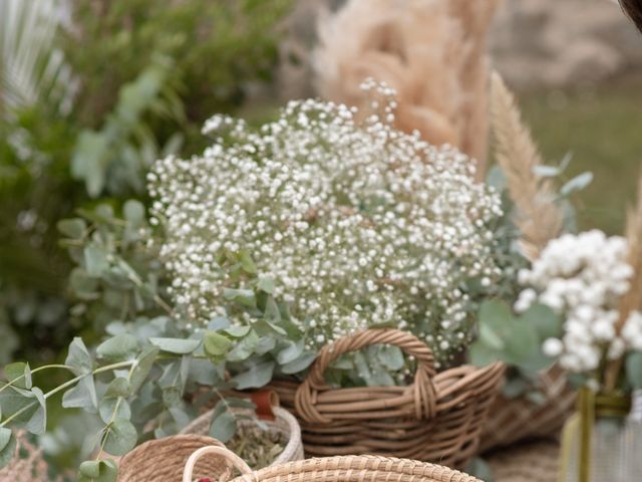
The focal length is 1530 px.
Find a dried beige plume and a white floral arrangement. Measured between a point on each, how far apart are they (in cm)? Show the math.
Dried beige plume: pixel (523, 173), depth ≈ 164.4 cm
White floral arrangement: pixel (332, 223), depth ≈ 178.8 cm
Gap across the image ≈ 21.0 cm
Depth gap = 178.8 − 164.4 = 14.4 cm
Total distance = √(gap across the image² + depth gap²) = √(21.0² + 14.4²) = 25.5 cm
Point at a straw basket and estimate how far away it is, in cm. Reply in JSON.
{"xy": [393, 410], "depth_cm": 171.7}
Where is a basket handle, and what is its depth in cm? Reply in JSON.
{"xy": [357, 344], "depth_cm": 167.0}
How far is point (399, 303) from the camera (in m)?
1.784
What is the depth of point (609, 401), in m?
1.439
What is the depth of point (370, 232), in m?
1.748
